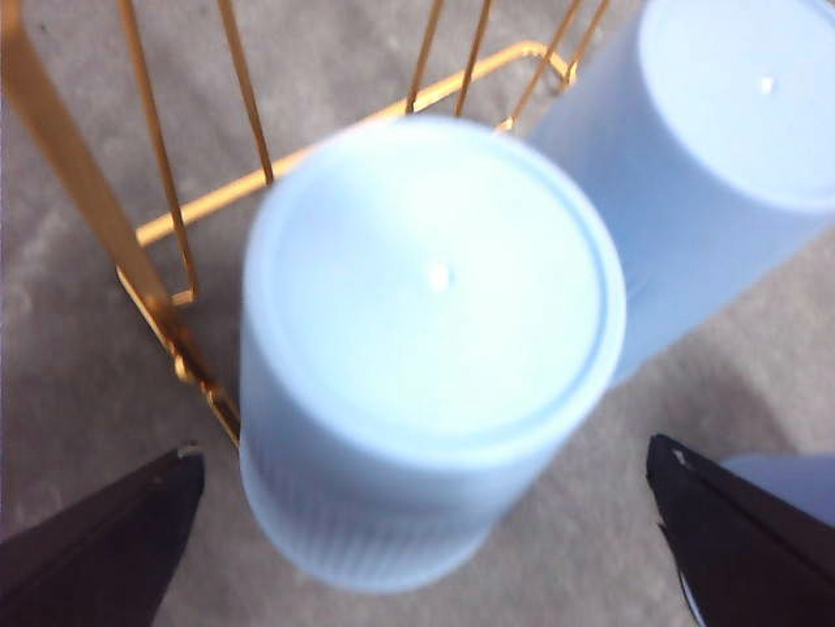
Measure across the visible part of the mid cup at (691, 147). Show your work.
True size ≈ 5.8 cm
Edges: (612, 39), (777, 265)
Apparent size = √((777 - 612)² + (265 - 39)²) = 280 px
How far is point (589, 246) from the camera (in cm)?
9.0
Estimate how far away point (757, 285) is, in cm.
28.4
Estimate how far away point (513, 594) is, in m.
0.214
